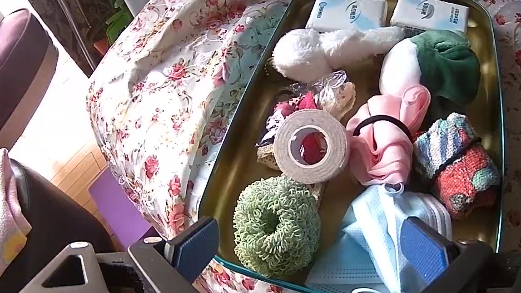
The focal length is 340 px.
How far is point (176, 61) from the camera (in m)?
0.350
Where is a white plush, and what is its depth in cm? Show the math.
Position in the image: (306, 55)
Opposite edges: (272, 57), (380, 54)
Size in the image = sqrt((380 - 272)^2 + (57 - 54)^2) = 108 px
True size ≈ 8.8 cm
Depth = focal length * true size / size in the image = 340 * 8.8 / 108 = 27.7 cm
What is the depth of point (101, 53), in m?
0.841
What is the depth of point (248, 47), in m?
0.325
